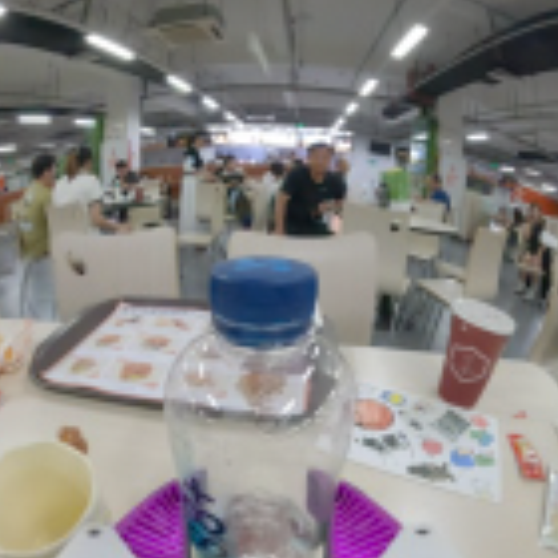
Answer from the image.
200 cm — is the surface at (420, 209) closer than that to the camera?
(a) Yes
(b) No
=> b
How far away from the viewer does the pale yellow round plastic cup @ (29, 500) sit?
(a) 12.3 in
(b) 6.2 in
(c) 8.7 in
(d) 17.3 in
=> b
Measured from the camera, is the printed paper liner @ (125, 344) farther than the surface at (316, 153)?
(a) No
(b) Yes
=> a
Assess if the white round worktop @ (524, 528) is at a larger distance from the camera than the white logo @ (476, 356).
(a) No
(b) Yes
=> a
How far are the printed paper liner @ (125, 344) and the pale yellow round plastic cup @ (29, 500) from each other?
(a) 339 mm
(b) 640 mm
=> a
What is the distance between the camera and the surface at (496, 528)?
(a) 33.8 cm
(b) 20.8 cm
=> b
